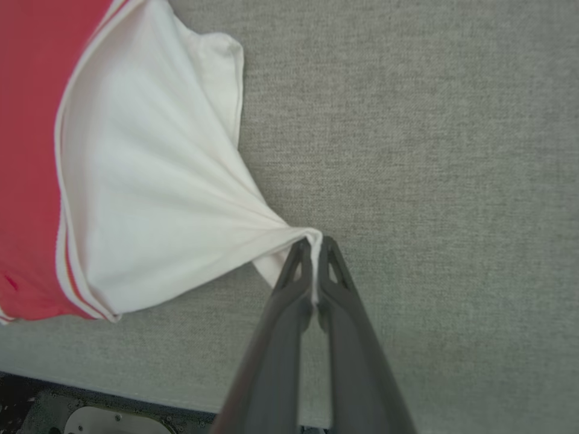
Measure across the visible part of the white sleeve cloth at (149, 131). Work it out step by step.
Physical span ≈ 11.8 cm
Edge pixels: (106, 30), (212, 278)
Span in pixels = √((212 - 106)² + (278 - 30)²) = 270 px
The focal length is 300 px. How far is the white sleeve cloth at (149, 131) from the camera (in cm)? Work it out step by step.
Depth = focal length × physical span / span in pixels = 300 × 11.8 / 270 = 13.1 cm
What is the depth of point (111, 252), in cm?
12.8
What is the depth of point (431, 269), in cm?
12.0
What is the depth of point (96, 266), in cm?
12.9
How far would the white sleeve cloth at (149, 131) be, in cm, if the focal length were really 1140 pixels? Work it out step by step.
Depth = focal length × physical span / span in pixels = 1140 × 11.8 / 270 = 49.8 cm
